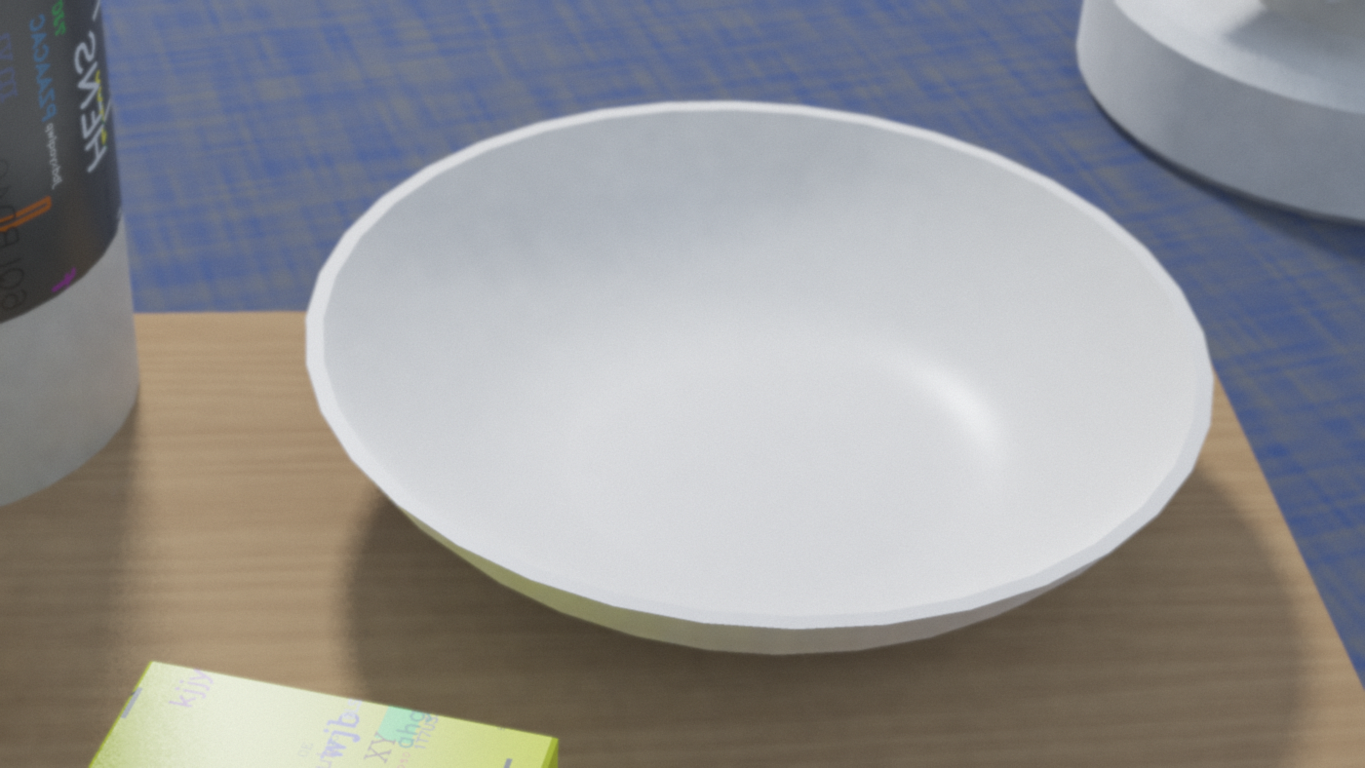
What's the depth of the surface at x=1150, y=658 in this frame in cm?
Answer: ~43.0 cm.
Q: distance between the surface at x=48, y=610 and the bowl at x=759, y=373 in cm?
Answer: ~15.0 cm.
Say the depth of the bowl at x=759, y=373. [cm]
Answer: ~48.8 cm.
So how far away from us is the surface at x=1150, y=453 in this picture in cm?
Answer: ~43.3 cm.
Which of these two is further from the camera: the surface at x=1236, y=272, the surface at x=48, y=610?
Answer: The surface at x=1236, y=272.
Compute the depth difference, the surface at x=820, y=124 minus the surface at x=1141, y=722. [cm]
Answer: ~9.2 cm.
